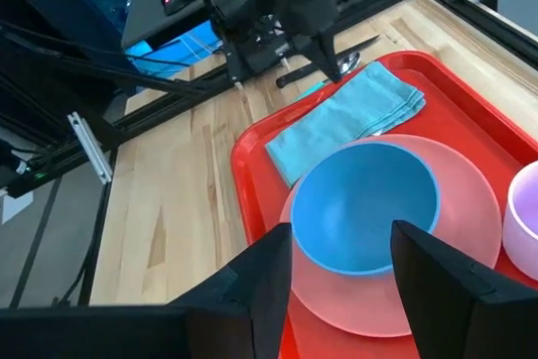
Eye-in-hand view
the bowl at x=369, y=188 L/R: right
the bowl at x=369, y=188 distance to camera (m): 0.387
